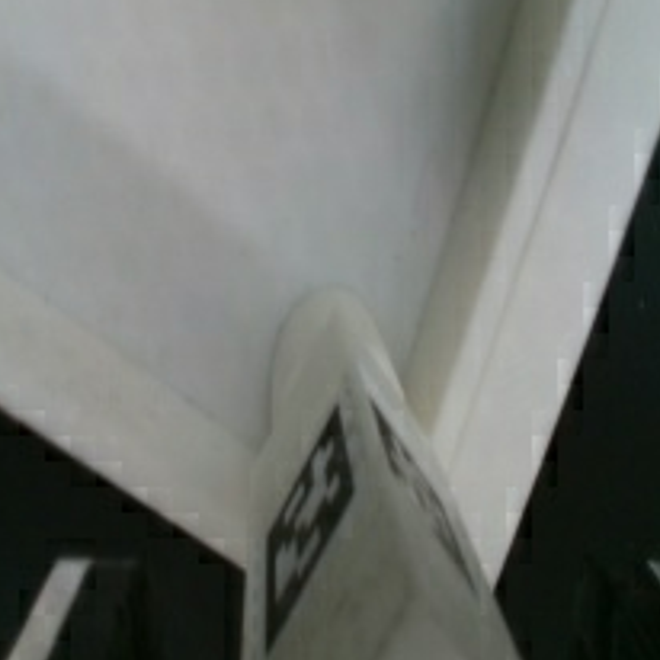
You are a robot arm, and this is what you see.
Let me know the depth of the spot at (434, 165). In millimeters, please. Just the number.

137

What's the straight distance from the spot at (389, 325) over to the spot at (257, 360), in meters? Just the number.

0.037

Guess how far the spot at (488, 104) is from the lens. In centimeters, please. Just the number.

13.5

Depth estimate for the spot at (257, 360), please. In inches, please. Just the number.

5.5

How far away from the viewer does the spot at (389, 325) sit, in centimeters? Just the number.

14.2

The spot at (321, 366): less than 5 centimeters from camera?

No

